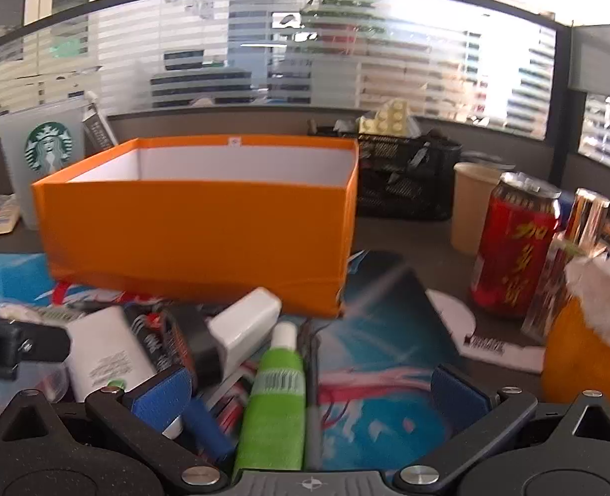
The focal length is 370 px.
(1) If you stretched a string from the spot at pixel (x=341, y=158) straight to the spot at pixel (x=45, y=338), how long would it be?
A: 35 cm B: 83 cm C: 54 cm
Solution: A: 35 cm
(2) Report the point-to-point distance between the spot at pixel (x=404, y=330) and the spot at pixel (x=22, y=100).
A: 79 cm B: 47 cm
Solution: A: 79 cm
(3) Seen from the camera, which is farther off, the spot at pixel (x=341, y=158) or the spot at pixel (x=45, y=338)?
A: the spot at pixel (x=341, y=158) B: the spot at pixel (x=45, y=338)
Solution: A: the spot at pixel (x=341, y=158)
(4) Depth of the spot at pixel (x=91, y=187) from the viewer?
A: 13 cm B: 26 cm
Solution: B: 26 cm
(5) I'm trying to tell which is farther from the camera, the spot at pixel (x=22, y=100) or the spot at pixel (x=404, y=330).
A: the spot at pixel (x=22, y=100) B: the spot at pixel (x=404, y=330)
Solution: A: the spot at pixel (x=22, y=100)
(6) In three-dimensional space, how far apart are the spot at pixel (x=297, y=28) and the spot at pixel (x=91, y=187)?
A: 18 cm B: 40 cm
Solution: B: 40 cm
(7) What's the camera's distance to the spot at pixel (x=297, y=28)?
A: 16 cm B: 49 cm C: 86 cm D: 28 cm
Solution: B: 49 cm
